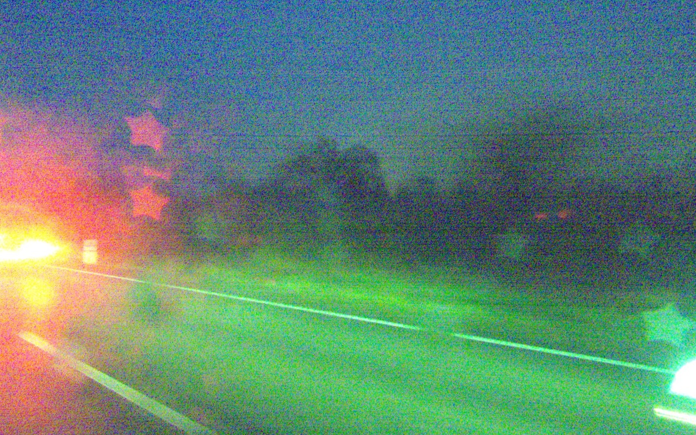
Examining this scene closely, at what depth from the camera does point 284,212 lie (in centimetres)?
1356

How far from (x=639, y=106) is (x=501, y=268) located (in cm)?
400

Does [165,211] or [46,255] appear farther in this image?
[165,211]

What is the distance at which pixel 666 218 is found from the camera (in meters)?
8.06

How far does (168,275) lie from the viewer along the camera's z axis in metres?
14.2

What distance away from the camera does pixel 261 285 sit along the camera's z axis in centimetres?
1205

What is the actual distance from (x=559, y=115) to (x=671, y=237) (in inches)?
144

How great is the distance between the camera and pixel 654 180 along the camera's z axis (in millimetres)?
8006

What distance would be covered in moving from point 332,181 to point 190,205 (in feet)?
28.2

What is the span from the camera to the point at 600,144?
29.1 feet

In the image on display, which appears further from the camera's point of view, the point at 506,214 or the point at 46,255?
the point at 46,255

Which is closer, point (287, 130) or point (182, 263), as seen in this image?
point (287, 130)

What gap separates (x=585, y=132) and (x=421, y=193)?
14.0ft

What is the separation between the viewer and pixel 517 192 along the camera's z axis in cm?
962

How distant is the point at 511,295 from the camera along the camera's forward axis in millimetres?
9262

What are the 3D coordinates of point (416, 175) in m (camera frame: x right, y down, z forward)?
(1.84, -1.10, 12.25)

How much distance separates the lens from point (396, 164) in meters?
12.5

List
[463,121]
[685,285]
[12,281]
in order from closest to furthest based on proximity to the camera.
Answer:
[685,285] → [463,121] → [12,281]

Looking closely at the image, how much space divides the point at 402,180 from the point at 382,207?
3.05ft

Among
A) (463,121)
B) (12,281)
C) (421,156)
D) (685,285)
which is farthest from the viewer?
(12,281)

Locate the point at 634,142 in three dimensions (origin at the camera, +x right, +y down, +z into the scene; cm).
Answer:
(522, -133, 824)

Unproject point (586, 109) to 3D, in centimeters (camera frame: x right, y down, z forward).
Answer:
(478, -209, 907)

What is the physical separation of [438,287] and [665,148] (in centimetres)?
504
